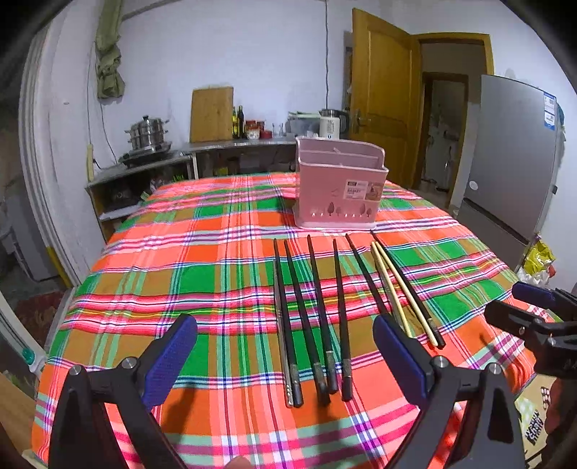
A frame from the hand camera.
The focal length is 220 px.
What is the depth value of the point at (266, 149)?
about 159.1 cm
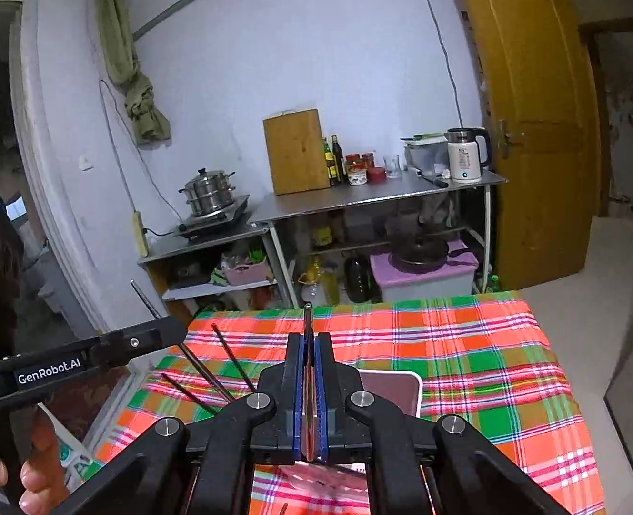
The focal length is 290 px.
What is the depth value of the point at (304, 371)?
about 9.4 cm
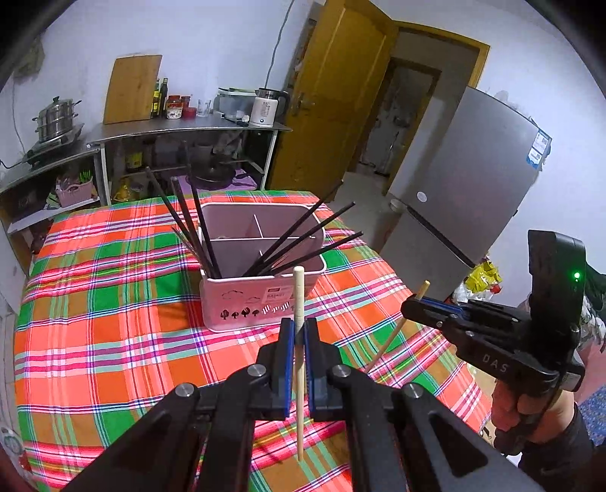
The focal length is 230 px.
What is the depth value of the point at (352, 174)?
about 325.7 cm
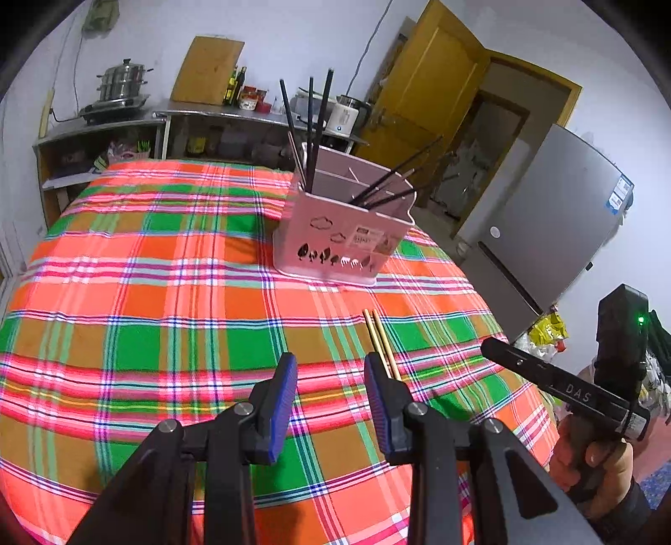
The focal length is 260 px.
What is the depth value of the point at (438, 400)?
about 25.7 cm
